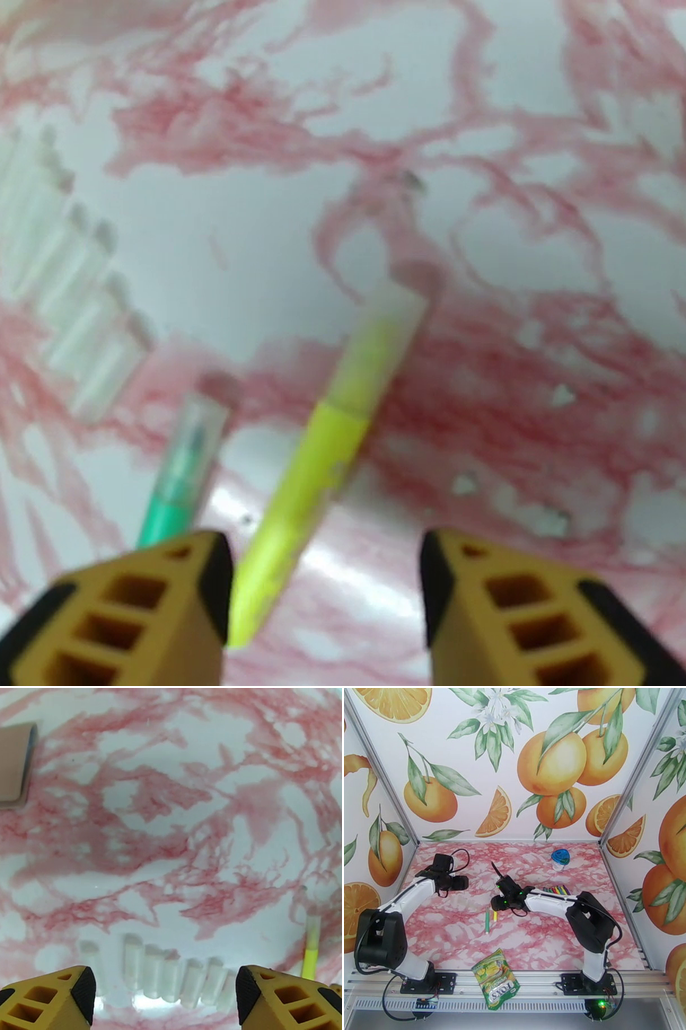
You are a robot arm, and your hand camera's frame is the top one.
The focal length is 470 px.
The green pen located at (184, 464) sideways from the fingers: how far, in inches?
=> left 1.8 inches
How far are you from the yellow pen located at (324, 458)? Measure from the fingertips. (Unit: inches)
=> about 1.3 inches
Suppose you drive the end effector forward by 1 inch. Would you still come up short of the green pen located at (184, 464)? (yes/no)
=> yes
